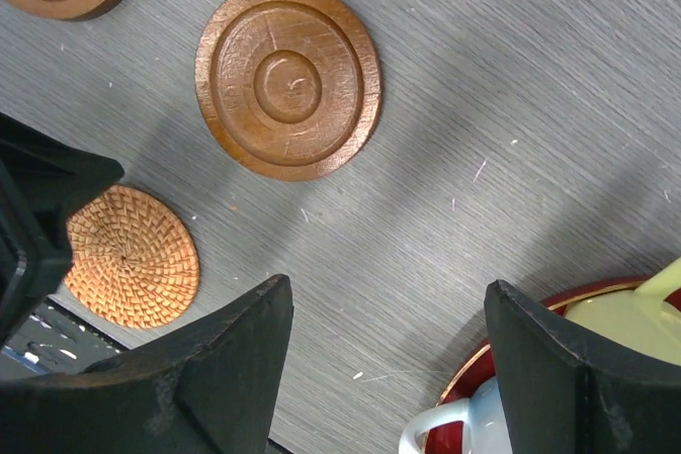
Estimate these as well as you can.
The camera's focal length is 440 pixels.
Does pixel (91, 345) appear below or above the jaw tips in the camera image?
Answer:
below
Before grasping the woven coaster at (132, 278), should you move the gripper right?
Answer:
no
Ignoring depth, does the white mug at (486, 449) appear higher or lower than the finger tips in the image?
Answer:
lower
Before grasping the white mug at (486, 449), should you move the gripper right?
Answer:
yes
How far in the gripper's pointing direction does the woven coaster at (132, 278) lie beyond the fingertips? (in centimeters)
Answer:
9.1 cm
